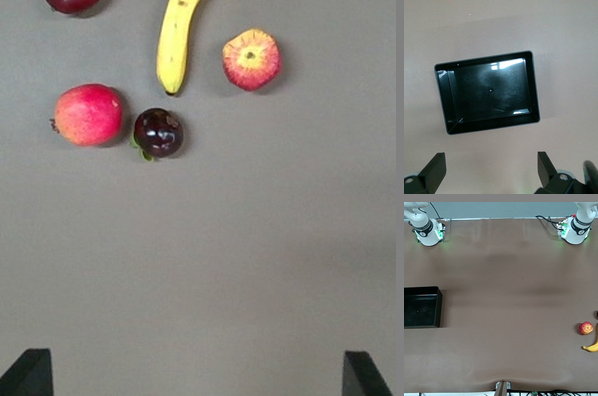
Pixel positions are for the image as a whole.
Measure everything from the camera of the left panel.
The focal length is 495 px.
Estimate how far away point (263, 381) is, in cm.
67.7
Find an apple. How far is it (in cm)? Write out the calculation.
Location: (252, 59)
Edge pixels: (227, 76), (276, 43)
Size in pixels = sqrt((276 - 227)^2 + (76 - 43)^2) = 59 px
Real size: about 6.7 cm
Depth = focal length * real size / size in pixels = 495 * 6.7 / 59 = 56.2 cm
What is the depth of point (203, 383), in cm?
68.3
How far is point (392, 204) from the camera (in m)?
0.63
